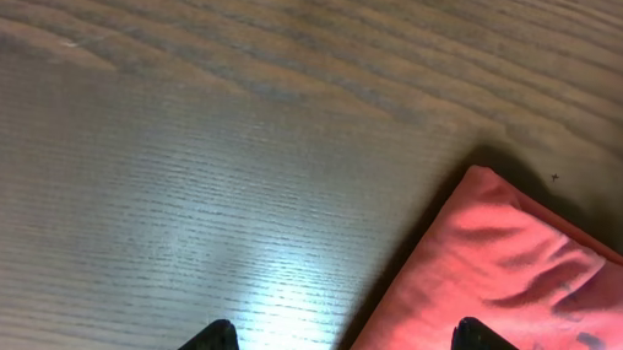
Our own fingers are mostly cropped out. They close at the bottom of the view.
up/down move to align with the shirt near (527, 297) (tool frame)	8.6 cm down
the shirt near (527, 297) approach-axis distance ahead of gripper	11.8 cm
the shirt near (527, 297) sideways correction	11.0 cm to the right
